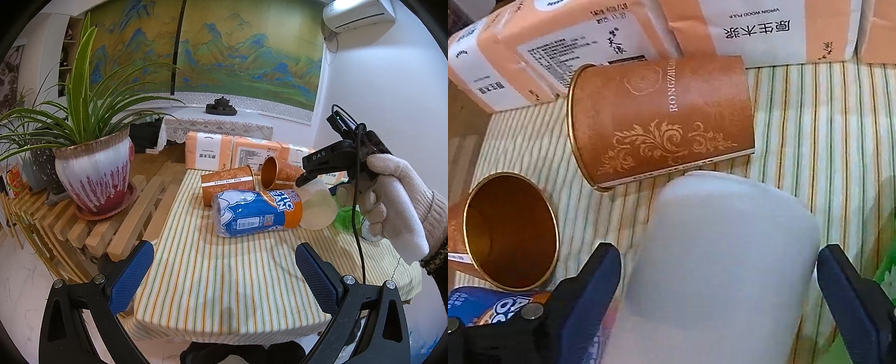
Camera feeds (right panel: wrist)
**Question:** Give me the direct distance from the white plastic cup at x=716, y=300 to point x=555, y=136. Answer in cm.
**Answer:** 19.9

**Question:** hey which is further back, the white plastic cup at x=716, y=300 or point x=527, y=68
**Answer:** point x=527, y=68

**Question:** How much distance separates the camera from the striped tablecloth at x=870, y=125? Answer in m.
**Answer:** 0.157

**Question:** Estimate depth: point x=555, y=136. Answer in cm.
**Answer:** 24.2

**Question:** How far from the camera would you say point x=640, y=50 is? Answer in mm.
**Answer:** 184

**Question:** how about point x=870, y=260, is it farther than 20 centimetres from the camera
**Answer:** No.

